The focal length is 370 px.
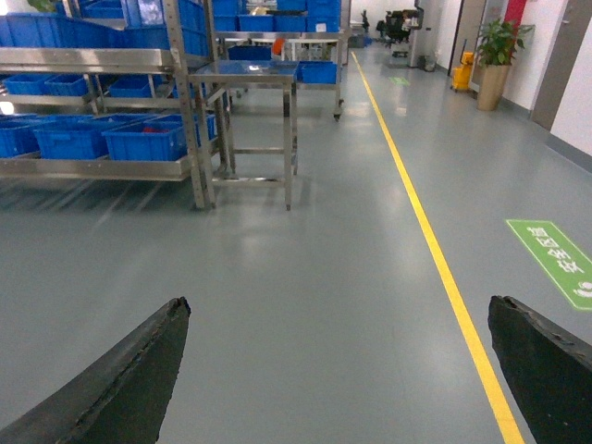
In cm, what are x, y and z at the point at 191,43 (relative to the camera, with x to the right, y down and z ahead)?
(-66.5, -112.9, 222.4)

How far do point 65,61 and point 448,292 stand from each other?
6.701ft

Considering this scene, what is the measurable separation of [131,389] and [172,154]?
2.101 metres

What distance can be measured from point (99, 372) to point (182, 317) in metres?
0.026

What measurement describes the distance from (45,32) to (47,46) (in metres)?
0.058

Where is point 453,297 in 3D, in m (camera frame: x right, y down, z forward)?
(0.654, 0.291, 1.609)

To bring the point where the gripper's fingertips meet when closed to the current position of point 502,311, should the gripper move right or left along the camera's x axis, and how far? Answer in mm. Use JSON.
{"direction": "right", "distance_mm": 43}

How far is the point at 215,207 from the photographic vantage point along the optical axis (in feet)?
7.609

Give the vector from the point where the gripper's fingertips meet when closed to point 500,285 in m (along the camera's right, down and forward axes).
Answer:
(0.895, 0.228, 1.590)

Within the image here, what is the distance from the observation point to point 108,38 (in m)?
2.130

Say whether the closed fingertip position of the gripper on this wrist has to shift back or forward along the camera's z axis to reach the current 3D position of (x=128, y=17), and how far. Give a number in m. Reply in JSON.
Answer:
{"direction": "forward", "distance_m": 1.956}

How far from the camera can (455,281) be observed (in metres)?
1.704

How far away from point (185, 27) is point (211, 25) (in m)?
0.260

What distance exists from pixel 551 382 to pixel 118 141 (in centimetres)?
218.5

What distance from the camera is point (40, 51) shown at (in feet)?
5.593

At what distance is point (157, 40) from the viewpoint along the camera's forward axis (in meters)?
2.102

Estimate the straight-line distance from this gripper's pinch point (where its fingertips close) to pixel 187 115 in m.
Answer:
2.045

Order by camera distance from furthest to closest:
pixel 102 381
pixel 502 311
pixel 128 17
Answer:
pixel 128 17, pixel 502 311, pixel 102 381

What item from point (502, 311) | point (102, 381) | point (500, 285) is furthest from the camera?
point (500, 285)

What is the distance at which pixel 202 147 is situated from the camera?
210.6cm

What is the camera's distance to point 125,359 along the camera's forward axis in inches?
2.90

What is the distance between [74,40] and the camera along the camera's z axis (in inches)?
72.31

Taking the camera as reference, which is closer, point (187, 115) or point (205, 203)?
point (187, 115)

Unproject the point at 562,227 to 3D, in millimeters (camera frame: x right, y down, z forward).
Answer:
(1523, -20, 2168)

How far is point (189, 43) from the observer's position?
217.6 cm

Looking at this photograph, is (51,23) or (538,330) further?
(51,23)

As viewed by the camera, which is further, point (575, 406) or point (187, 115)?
point (187, 115)
